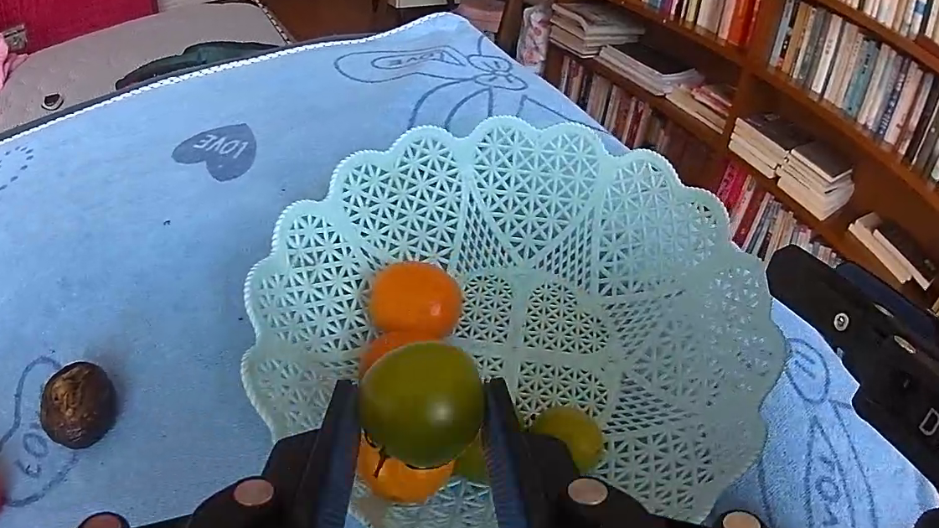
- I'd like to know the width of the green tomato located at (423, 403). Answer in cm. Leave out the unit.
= 2.8
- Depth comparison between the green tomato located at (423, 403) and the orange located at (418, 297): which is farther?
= orange
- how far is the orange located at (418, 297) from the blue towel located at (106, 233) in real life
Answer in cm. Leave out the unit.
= 21.1
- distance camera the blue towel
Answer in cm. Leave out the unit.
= 28.4
